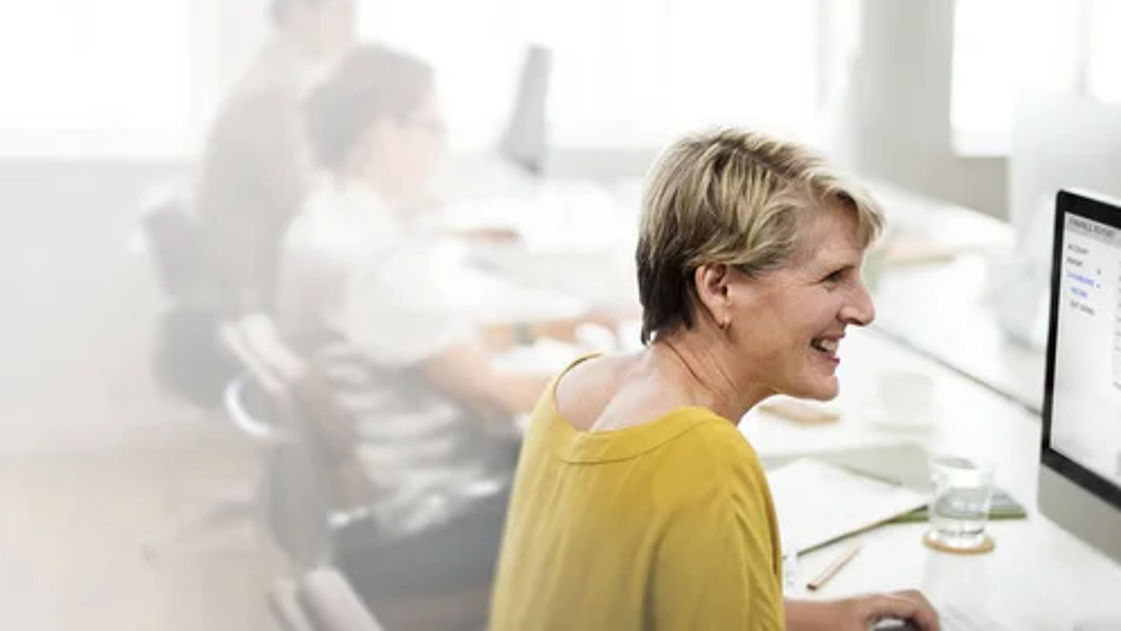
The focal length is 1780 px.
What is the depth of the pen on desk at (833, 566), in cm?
200.9
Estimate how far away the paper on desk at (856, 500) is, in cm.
225.4
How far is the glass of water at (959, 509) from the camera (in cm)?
212.9
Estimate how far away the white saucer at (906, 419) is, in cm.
269.1
